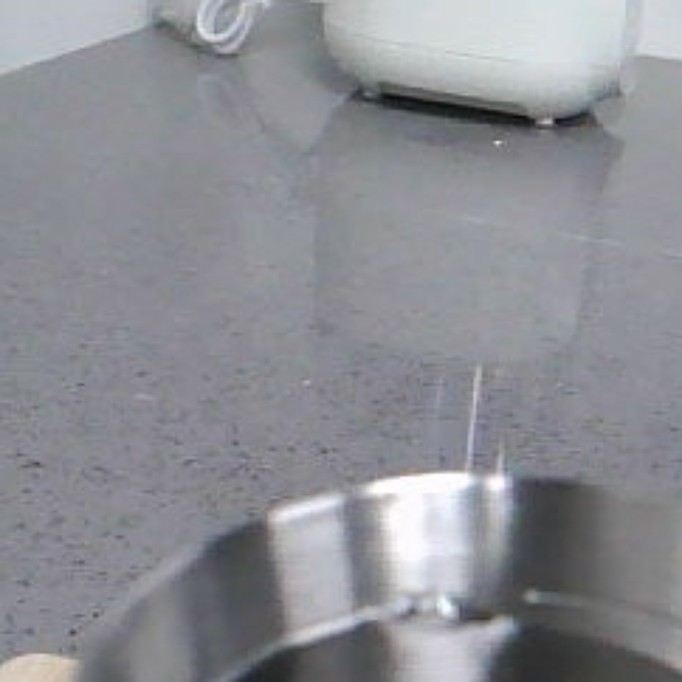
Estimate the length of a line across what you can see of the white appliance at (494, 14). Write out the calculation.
Physical span ≈ 20.9 cm
Endpoints: (325, 14), (638, 14)
Span in pixels = 638 - 325 = 313 px
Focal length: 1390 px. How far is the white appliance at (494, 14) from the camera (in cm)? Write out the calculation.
Depth = focal length * physical span / span in pixels = 1390 * 20.9 / 313 = 92.8 cm
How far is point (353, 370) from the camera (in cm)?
53.2
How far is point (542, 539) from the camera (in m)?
0.121
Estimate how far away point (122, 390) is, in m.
0.489
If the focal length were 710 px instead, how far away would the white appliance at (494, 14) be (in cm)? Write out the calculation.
Depth = focal length * physical span / span in pixels = 710 * 20.9 / 313 = 47.4 cm
